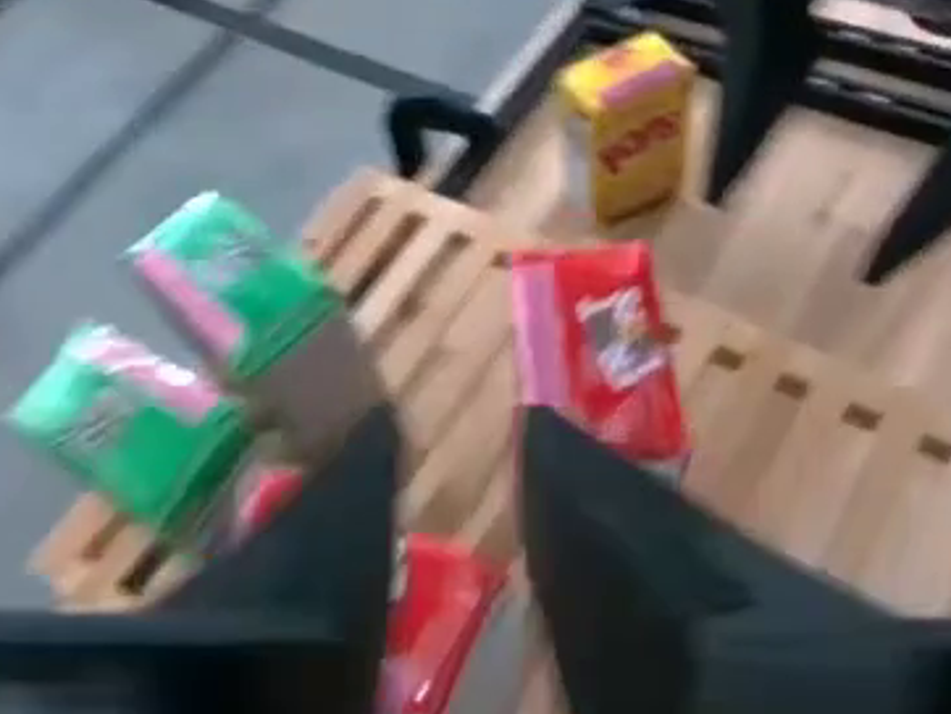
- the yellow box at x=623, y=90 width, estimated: 78 millimeters
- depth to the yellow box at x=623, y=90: 517 millimeters
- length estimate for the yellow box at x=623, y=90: 118 millimeters
